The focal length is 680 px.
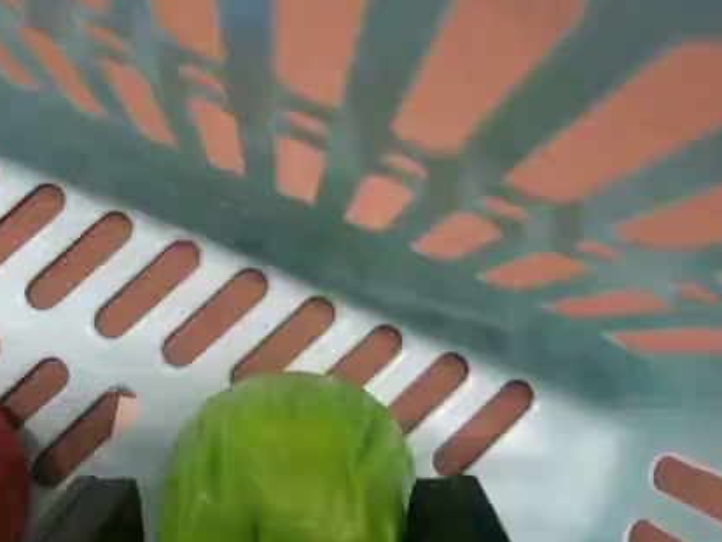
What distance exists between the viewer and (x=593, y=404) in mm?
207

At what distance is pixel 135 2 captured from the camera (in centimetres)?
9.8

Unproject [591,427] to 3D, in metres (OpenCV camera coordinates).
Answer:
(0.070, 0.048, 0.207)

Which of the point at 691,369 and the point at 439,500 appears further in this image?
the point at 691,369

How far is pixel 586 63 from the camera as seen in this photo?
72 millimetres

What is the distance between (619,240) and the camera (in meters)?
0.114

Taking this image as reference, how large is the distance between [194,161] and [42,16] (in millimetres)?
67

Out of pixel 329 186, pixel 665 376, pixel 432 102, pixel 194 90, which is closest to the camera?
pixel 432 102

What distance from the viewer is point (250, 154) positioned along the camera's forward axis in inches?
5.99

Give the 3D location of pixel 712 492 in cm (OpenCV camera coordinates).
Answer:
(8.6, 5.4, 16.7)

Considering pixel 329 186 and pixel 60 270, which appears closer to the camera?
pixel 329 186

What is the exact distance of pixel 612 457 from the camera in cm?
20.4

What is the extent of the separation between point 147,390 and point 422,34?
15.0 centimetres

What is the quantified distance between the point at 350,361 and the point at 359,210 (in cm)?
5.7

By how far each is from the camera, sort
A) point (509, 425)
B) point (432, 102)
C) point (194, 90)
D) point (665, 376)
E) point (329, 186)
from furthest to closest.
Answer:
1. point (509, 425)
2. point (665, 376)
3. point (329, 186)
4. point (194, 90)
5. point (432, 102)

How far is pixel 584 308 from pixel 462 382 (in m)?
0.051

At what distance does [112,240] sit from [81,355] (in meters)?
0.035

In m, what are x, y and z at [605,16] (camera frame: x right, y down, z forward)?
(0.022, -0.023, 0.064)

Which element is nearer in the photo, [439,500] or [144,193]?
[439,500]

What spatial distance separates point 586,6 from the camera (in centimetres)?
6.3

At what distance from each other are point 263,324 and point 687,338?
11.2 cm

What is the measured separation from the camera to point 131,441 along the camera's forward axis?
19.4cm

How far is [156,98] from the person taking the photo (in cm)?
14.0
